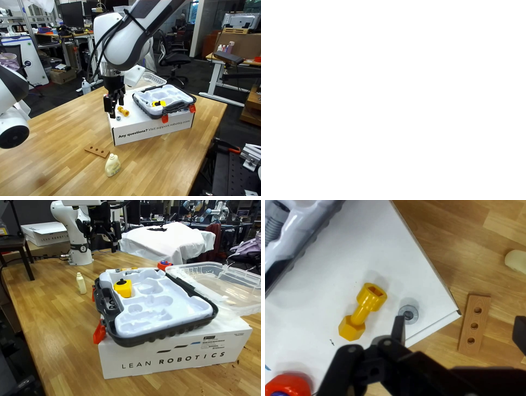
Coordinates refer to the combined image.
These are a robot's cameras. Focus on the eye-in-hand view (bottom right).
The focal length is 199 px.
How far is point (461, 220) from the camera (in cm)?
31.6
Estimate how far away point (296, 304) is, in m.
0.24
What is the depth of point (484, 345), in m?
0.39
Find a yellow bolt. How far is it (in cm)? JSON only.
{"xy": [361, 313], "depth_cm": 22.4}
